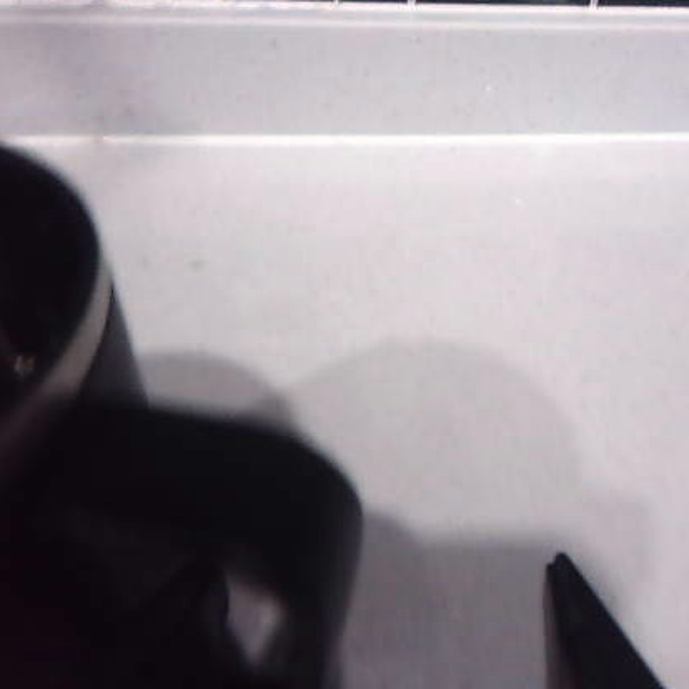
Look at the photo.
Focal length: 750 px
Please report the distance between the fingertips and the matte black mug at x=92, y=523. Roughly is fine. 4 centimetres
